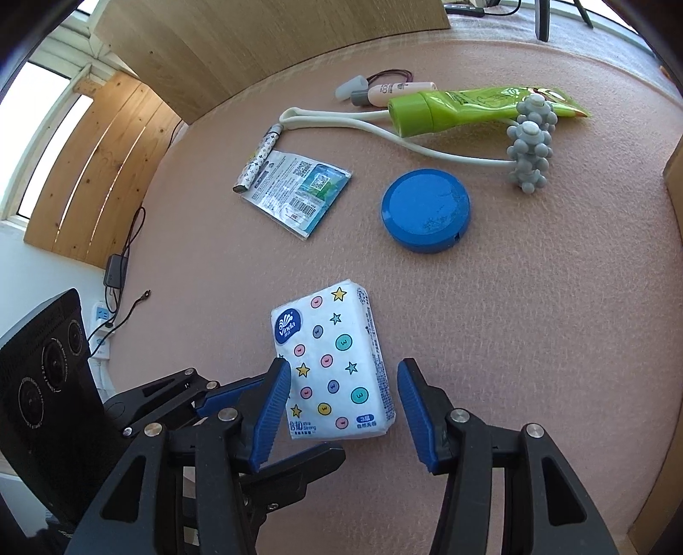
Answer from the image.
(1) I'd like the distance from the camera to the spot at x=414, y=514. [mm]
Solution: Approximately 106 millimeters.
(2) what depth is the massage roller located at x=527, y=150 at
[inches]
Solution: Approximately 3.4 inches.
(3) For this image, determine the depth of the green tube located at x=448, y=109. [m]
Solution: Approximately 0.112 meters.
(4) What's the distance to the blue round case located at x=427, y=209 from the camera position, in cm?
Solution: Approximately 12.8 centimeters.
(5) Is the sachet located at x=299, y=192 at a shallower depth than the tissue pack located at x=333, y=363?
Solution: No.
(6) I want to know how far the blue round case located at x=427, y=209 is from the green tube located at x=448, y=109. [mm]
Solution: Approximately 64 millimeters.
